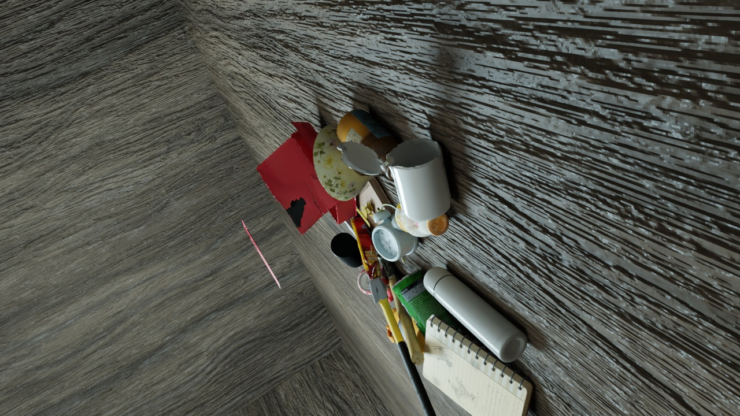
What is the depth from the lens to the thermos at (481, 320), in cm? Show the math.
Edges: (429, 269), (521, 355)
Physical span across the line of sight: about 20.7 cm
Span in pixels = sqrt((521 - 429)^2 + (355 - 269)^2) = 126 px
Focal length: about 530 px
Depth = focal length * physical span / span in pixels = 530 * 20.7 / 126 = 87.1 cm
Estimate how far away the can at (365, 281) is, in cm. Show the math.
Edges: (358, 273), (386, 284)
Physical span across the line of sight: about 7.3 cm
Span in pixels = sqrt((386 - 358)^2 + (284 - 273)^2) = 30 px
Depth = focal length * physical span / span in pixels = 530 * 7.3 / 30 = 129.0 cm
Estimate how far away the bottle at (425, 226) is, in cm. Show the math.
Edges: (393, 218), (447, 229)
Physical span across the line of sight: about 8.6 cm
Span in pixels = sqrt((447 - 393)^2 + (229 - 218)^2) = 55 px
Depth = focal length * physical span / span in pixels = 530 * 8.6 / 55 = 82.9 cm
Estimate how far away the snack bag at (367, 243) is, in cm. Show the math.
Edges: (357, 215), (375, 277)
Physical span across the line of sight: about 16.2 cm
Span in pixels = sqrt((375 - 357)^2 + (277 - 215)^2) = 65 px
Depth = focal length * physical span / span in pixels = 530 * 16.2 / 65 = 132.1 cm
